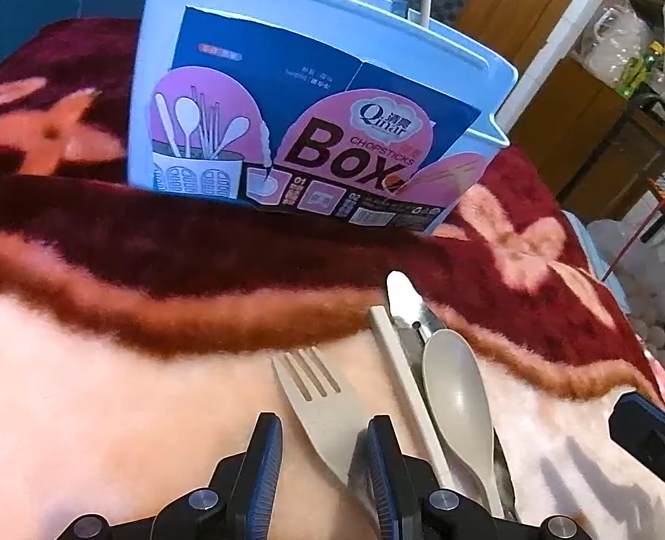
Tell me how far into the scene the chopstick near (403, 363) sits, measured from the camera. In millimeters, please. ~148 mm.
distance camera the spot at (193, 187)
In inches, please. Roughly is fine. ~7 in.
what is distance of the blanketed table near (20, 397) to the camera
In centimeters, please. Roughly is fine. ~9 cm.
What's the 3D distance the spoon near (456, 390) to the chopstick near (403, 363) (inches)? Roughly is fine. ~1 in.
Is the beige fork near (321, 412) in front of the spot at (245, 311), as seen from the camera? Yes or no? Yes.
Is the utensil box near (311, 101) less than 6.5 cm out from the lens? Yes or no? No.
